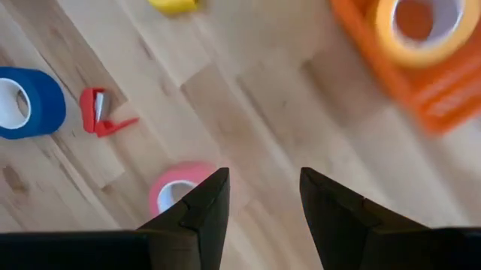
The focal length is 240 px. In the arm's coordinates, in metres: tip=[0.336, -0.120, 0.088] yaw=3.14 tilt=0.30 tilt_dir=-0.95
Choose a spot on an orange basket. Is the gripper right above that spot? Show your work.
Orange basket: at (437, 90)
Spot straight below the gripper: (278, 143)
Error right in the picture ~ 0.116 m
Error up in the picture ~ 0.044 m
Picture right, in the arm's axes = (cos(yaw), sin(yaw)) = (cos(3.14), sin(3.14)) = (-1.000, 0.002)
Picture up, in the arm's axes = (-sin(yaw), cos(yaw)) = (-0.002, -1.000)
Move = error right * picture right + error up * picture up = 0.116 * (-1.000, 0.002) + 0.044 * (-0.002, -1.000) = (-0.116, -0.044) m
New position = tip + move = (0.336, -0.120) + (-0.116, -0.044) = (0.220, -0.164) m
Length of the move = sqrt((-0.116)**2 + (-0.044)**2) = 0.124 m
Lined up (within 0.02 m)? 0.124 >= 0.02, so no
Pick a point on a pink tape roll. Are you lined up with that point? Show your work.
Pink tape roll: at (188, 173)
Spot straight below the gripper: (278, 143)
Error right in the picture ~ -0.076 m
Error up in the picture ~ -0.026 m
Picture right, in the arm's axes = (cos(yaw), sin(yaw)) = (cos(3.14), sin(3.14)) = (-1.000, 0.002)
Picture up, in the arm's axes = (-sin(yaw), cos(yaw)) = (-0.002, -1.000)
Move = error right * picture right + error up * picture up = -0.076 * (-1.000, 0.002) + (-0.026) * (-0.002, -1.000) = (0.076, 0.026) m
New position = tip + move = (0.336, -0.120) + (0.076, 0.026) = (0.412, -0.094) m
Length of the move = sqrt(0.076**2 + 0.026**2) = 0.080 m
Lined up (within 0.02 m)? 0.080 >= 0.02, so no
